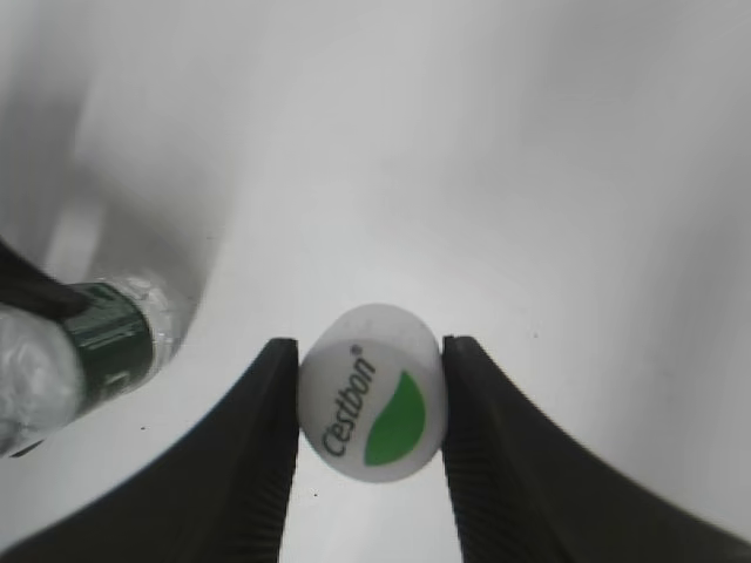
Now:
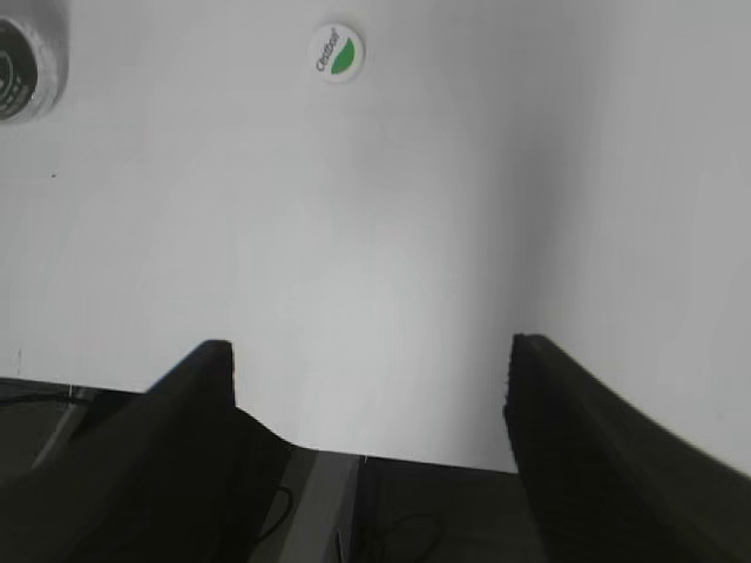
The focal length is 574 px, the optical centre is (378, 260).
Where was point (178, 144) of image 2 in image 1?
hidden
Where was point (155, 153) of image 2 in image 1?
hidden
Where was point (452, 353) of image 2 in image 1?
out of view
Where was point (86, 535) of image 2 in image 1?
on the gripper
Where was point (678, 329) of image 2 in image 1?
out of view
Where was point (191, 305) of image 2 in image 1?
out of view
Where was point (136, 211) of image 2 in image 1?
hidden
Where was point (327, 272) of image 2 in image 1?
out of view
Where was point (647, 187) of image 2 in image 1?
out of view
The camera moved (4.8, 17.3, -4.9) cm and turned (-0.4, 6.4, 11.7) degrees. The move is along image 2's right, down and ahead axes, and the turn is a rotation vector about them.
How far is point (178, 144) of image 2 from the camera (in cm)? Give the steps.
In image 1: hidden, so can't triangulate
Depth ≈ 34.1 cm
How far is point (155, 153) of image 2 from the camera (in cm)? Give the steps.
In image 1: hidden, so can't triangulate
Depth ≈ 34.2 cm
